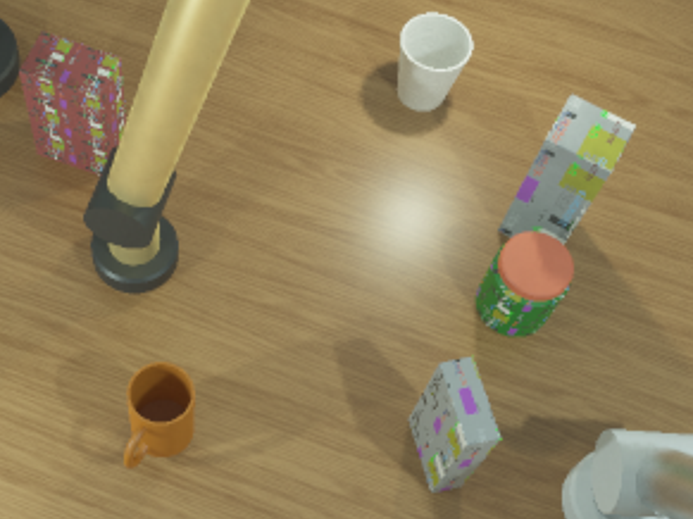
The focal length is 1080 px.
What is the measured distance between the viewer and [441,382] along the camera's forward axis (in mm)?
1083

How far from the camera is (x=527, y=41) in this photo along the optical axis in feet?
4.949

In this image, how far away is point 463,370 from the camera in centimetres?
107.9

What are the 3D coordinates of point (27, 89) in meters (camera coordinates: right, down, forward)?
(-0.360, -0.192, 1.207)

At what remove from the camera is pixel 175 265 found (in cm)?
125.9

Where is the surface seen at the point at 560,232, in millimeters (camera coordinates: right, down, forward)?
(250, -31, 1299)

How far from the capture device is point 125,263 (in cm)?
122.9

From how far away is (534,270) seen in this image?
3.977ft

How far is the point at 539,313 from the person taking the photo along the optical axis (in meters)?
1.230

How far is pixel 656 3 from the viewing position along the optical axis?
1570 millimetres

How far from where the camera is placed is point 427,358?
126.4 cm
